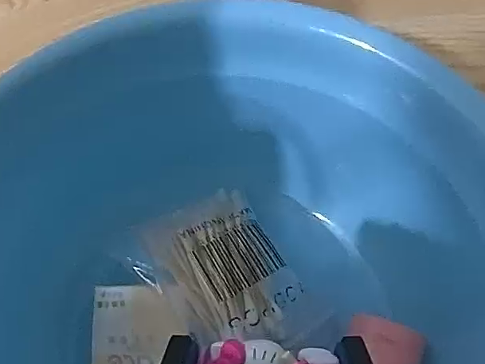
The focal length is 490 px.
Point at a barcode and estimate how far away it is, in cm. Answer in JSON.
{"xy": [234, 259], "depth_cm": 21.8}
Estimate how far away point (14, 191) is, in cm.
19.9
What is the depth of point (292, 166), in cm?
21.9
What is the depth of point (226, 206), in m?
0.230
